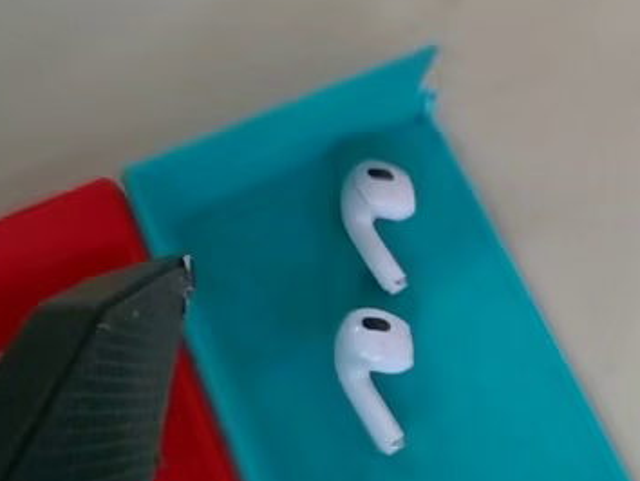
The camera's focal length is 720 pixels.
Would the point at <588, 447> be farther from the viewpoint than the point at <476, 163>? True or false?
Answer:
false
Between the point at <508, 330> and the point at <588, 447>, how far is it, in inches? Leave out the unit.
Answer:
1.4
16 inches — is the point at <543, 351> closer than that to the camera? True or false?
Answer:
true
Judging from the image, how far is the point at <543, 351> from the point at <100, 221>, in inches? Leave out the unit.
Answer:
4.6
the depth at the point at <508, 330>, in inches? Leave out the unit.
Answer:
7.4
